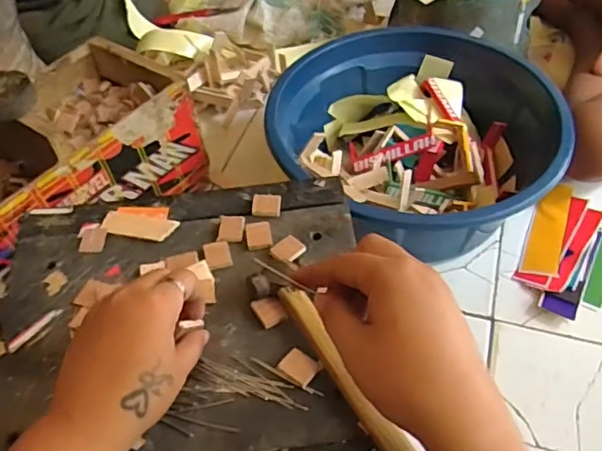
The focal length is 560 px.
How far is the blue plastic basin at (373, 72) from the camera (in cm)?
71.8
